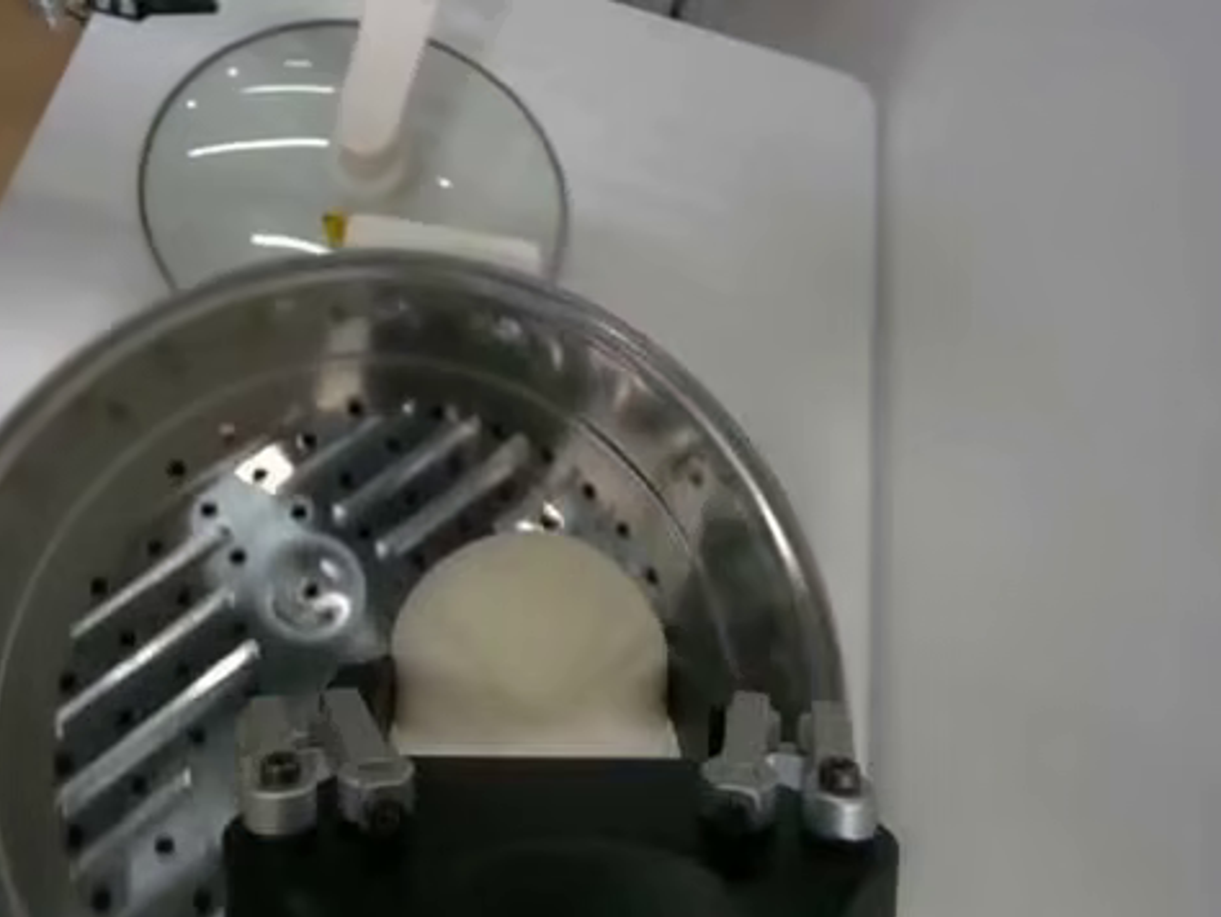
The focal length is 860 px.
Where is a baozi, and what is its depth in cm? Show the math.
Location: (521, 645)
Opposite edges: (392, 643), (665, 643)
Apparent size = 665 − 392 = 273 px
Physical size ≈ 7.4 cm
Distance from the camera = focal length × physical size ÷ apparent size = 860 × 7.4 ÷ 273 = 23.3 cm
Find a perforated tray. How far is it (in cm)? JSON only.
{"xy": [150, 681], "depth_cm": 31.3}
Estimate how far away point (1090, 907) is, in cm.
34.5
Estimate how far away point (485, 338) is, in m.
0.344
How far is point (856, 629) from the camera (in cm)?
53.5
